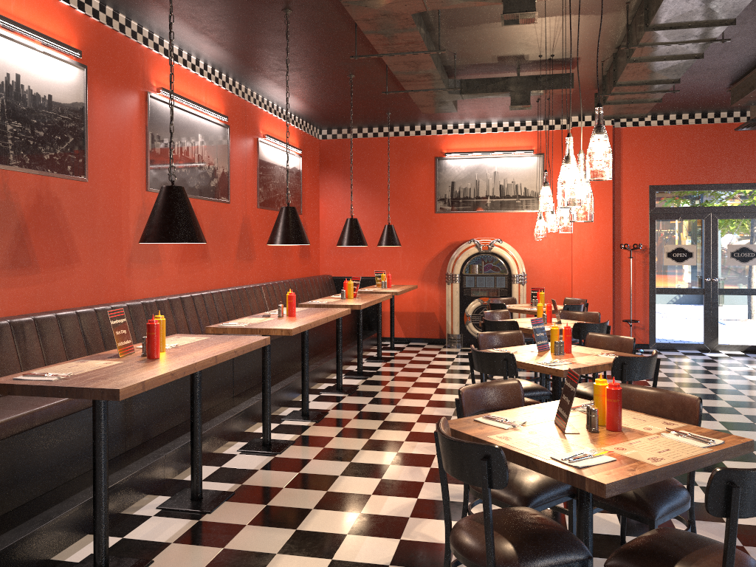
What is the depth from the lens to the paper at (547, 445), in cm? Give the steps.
Edges: (491, 435), (584, 451)
Actual span across the line of sight ≈ 39.7 cm
Apparent span = √((584 - 491)² + (451 - 435)²) = 94 px
Focal length ≈ 650 px
Depth = focal length × actual span / apparent span = 650 × 39.7 / 94 = 274.5 cm
